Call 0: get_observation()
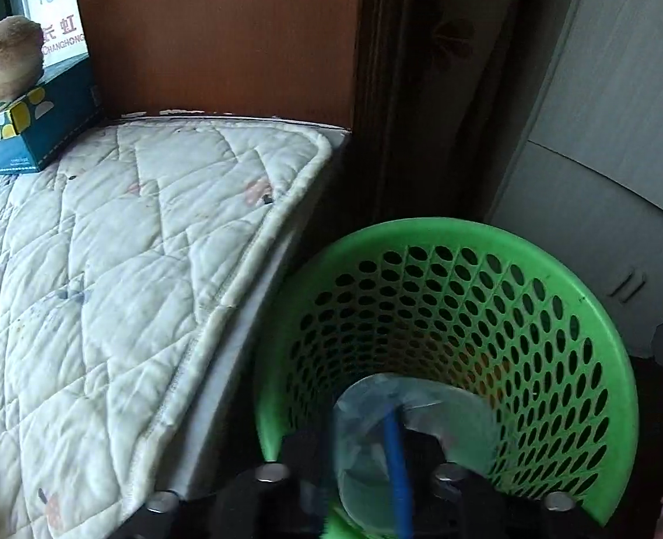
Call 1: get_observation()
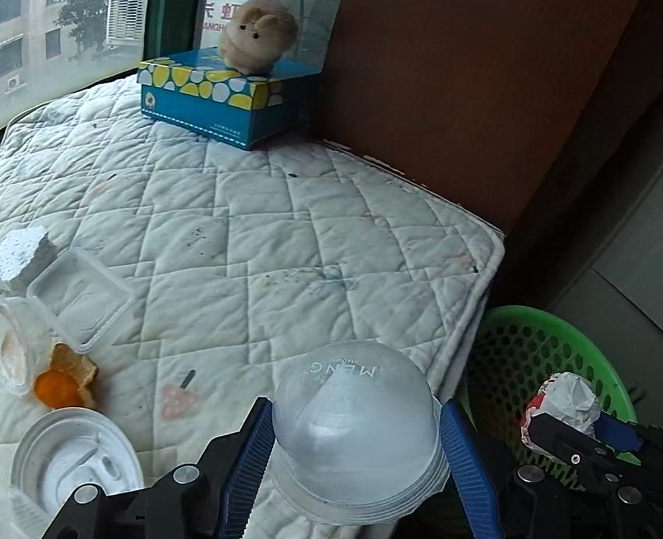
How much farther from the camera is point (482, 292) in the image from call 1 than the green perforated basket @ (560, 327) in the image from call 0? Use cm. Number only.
5.4

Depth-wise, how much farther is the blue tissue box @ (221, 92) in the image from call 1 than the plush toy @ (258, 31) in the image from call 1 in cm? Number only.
5.0

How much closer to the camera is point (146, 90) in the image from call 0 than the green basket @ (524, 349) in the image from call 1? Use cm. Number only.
9.7

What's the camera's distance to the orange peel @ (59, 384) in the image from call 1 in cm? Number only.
16.4

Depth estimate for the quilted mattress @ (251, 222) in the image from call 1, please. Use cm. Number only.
32.4

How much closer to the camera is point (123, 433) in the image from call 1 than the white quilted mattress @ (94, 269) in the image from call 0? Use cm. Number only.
2.7

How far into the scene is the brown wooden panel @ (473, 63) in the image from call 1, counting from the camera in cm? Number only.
32.0

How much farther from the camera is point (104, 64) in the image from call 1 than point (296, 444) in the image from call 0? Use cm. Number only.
44.8

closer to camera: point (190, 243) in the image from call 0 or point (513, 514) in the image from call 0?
point (513, 514) in the image from call 0

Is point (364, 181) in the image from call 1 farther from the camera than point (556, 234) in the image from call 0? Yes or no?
No.

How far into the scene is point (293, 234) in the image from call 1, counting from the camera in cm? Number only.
32.2

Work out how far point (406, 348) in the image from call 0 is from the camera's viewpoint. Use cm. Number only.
39.1

